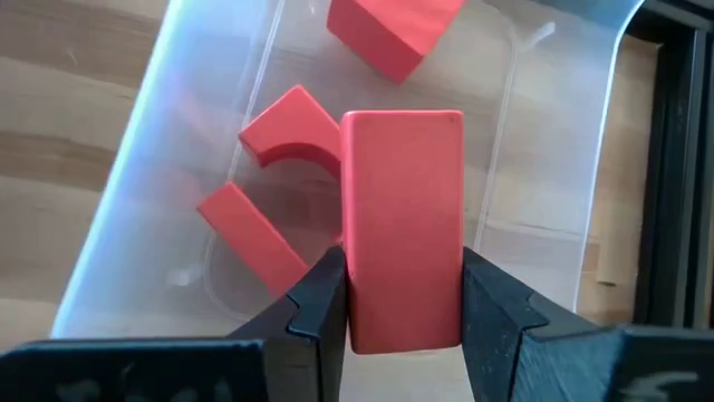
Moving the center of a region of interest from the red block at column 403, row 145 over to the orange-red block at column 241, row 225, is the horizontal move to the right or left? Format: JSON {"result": "left"}
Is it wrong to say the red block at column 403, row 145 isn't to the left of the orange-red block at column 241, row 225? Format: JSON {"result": "no"}
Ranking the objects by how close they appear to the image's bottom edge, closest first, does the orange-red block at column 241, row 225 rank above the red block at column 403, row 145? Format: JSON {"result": "yes"}
